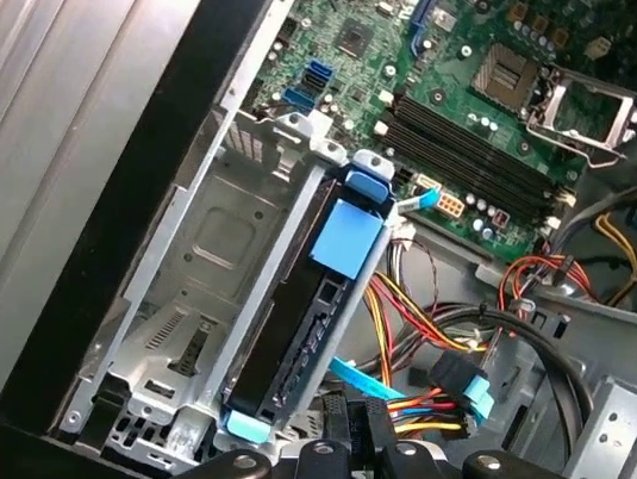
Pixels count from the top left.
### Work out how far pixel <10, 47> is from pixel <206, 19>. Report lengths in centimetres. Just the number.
23.5

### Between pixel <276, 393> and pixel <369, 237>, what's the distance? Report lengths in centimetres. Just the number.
7.3

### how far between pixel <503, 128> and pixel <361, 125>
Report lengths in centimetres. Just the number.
10.5

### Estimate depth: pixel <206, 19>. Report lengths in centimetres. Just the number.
16.0

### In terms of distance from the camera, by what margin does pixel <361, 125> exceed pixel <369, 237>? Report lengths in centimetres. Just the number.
13.8

